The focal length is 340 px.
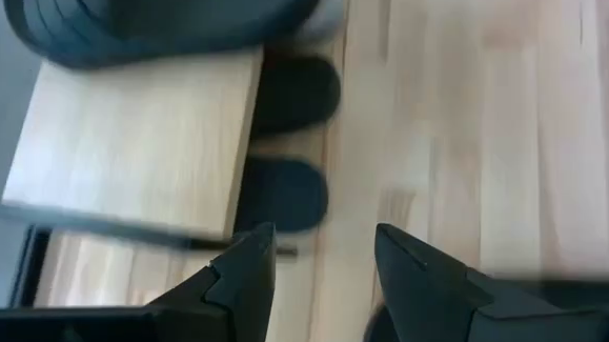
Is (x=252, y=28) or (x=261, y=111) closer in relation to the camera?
(x=252, y=28)

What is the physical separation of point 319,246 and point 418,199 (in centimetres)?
10.1

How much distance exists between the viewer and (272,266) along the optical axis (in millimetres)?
94

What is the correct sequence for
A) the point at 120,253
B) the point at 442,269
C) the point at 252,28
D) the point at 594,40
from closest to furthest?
the point at 442,269 → the point at 252,28 → the point at 594,40 → the point at 120,253

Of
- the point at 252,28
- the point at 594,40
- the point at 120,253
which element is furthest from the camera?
the point at 120,253

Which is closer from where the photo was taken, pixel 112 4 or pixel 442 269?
pixel 442 269

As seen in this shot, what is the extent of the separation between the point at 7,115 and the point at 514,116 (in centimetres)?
239.2

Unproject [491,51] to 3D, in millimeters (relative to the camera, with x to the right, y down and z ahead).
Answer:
(174, -112, 322)

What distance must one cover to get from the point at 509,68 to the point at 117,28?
335 millimetres

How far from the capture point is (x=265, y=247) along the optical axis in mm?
86

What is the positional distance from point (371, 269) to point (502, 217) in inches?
4.66

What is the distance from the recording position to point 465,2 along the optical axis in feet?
1.12

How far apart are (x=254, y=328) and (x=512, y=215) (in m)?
0.28

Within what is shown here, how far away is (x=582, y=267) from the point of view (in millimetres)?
266

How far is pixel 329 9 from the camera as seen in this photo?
356 mm

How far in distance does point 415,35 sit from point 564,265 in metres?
0.24

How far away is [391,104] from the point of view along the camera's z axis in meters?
0.34

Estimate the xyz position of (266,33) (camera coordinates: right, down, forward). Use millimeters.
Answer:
(-26, -95, 236)

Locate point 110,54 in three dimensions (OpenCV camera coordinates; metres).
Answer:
(-0.149, -0.090, 0.258)

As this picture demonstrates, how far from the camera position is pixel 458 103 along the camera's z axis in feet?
1.05

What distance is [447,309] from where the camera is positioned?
65mm

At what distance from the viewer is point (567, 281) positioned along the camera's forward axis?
254 mm

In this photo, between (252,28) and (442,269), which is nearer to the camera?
(442,269)
